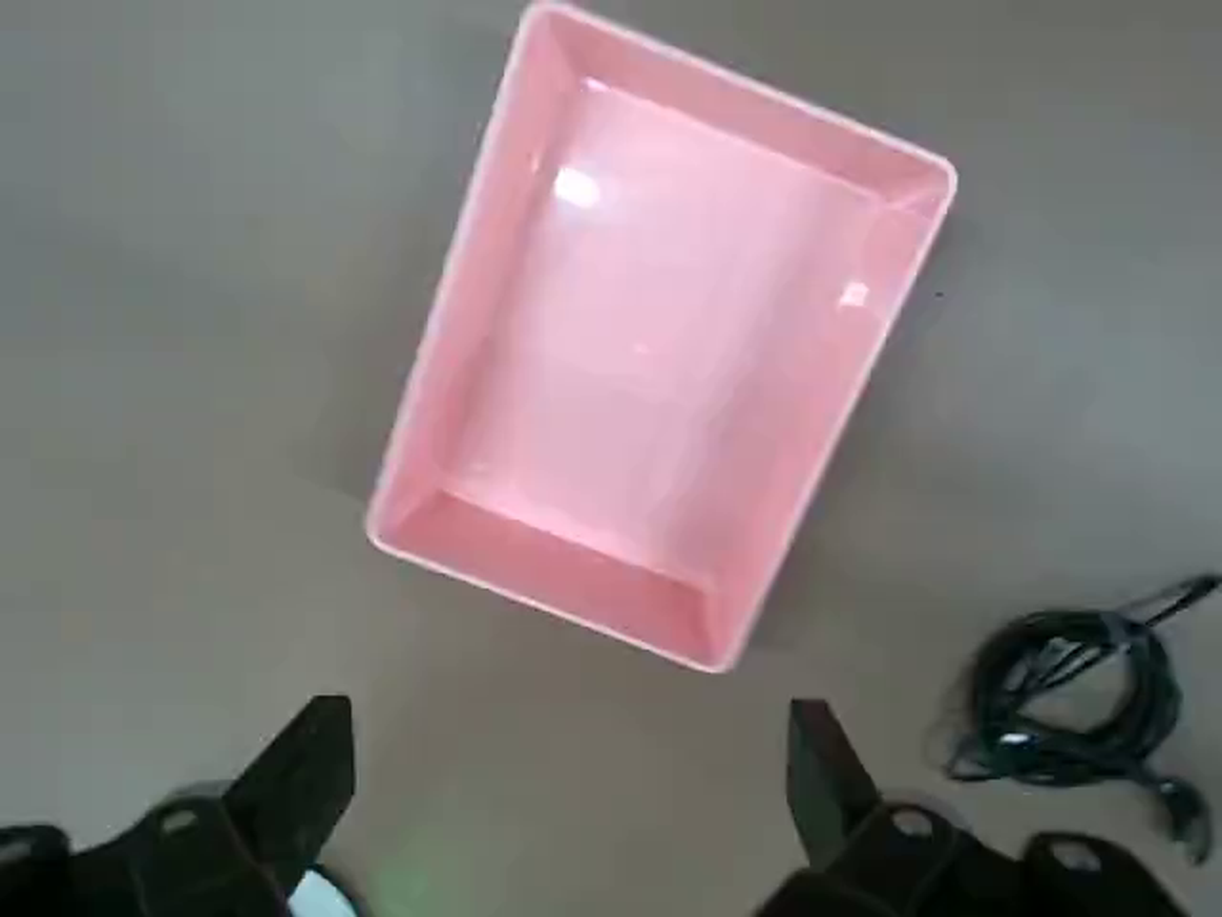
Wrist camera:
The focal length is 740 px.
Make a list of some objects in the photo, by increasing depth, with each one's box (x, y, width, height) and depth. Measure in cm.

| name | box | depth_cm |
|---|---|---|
| pink plastic tray | [367, 4, 590, 667] | 50.2 |
| coiled black cable | [947, 575, 275, 289] | 54.7 |

